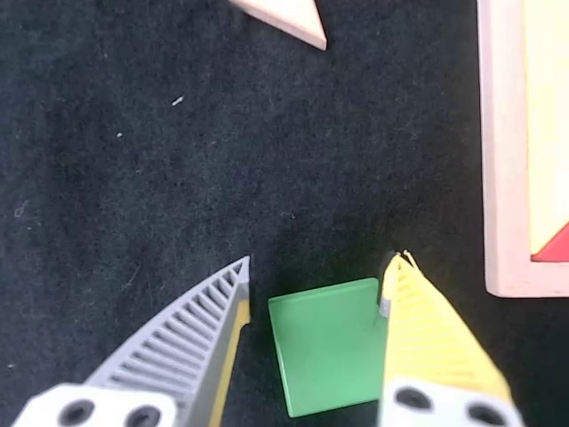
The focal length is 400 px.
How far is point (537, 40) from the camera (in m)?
0.122
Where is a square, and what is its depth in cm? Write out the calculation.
Location: (326, 355)
Edge pixels: (321, 287), (345, 406)
Size in pixels = √((345 - 321)² + (406 - 287)²) = 121 px
Real size ≈ 3.5 cm
Distance = focal length · real size / size in pixels = 400 · 3.5 / 121 = 11.6 cm
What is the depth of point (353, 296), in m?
0.120
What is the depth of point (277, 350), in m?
0.123
